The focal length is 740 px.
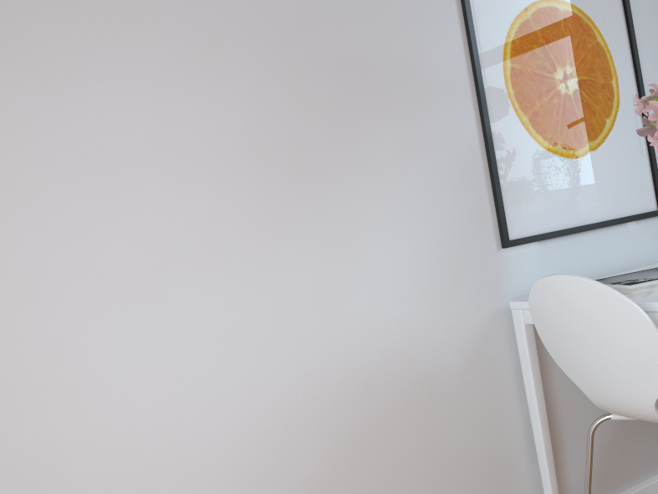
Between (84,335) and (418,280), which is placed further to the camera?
(418,280)

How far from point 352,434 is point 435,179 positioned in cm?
78

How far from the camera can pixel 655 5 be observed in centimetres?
280

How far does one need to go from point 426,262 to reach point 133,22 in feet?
3.42

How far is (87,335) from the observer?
167 cm

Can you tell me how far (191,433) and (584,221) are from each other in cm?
149

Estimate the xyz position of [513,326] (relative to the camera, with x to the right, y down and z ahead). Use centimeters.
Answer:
(58, 25, 233)

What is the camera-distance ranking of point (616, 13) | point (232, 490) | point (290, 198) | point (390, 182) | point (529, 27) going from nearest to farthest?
point (232, 490) → point (290, 198) → point (390, 182) → point (529, 27) → point (616, 13)

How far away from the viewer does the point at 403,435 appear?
6.88 feet

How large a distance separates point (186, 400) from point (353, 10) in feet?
3.82

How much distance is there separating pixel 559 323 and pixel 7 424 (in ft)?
4.57

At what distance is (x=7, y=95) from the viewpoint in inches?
63.6

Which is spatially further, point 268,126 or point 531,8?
point 531,8

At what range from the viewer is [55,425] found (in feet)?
5.35

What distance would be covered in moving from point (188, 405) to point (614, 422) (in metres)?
1.52

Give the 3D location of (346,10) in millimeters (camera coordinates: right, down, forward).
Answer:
(50, -671, 2085)

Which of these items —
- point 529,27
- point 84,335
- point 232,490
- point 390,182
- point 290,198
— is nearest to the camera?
point 84,335

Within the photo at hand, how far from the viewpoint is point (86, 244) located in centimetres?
168

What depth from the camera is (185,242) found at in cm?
181

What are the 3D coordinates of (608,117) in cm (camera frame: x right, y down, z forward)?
(98, -45, 261)

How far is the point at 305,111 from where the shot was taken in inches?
78.7

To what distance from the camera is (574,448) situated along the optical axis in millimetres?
2432

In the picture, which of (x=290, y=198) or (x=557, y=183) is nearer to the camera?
(x=290, y=198)
